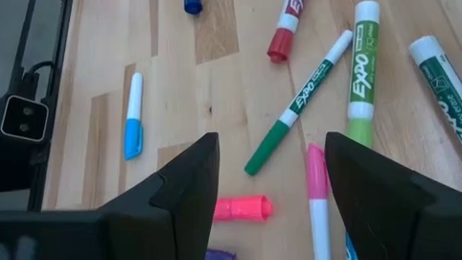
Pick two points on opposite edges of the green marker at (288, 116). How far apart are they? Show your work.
Real size ≈ 13.4 cm
Edge pixels: (248, 174), (349, 30)
Apparent size = √((349 - 248)² + (174 - 30)²) = 176 px
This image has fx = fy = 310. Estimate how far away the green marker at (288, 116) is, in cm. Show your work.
Distance = focal length × real size / apparent size = 310 × 13.4 / 176 = 23.6 cm
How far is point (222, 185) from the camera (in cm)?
24.4
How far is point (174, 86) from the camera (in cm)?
29.8
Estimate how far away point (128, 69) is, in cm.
33.0
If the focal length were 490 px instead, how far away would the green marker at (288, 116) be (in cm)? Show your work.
Distance = focal length × real size / apparent size = 490 × 13.4 / 176 = 37.3 cm
